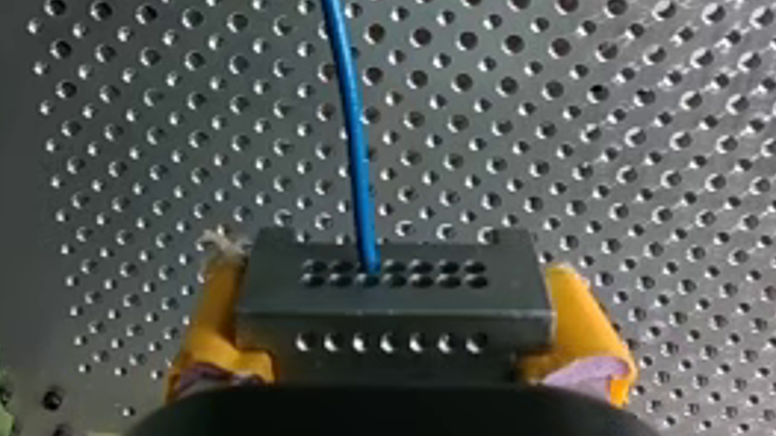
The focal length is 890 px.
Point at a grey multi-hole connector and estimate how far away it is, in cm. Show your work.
Position in the image: (435, 319)
Edge pixels: (237, 306), (550, 306)
Size in the image = 550 − 237 = 313 px
Physical size ≈ 4.4 cm
Distance = focal length × physical size ÷ size in the image = 890 × 4.4 ÷ 313 = 12.5 cm
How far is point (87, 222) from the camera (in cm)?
44.4
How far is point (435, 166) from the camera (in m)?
0.415
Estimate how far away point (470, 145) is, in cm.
40.9
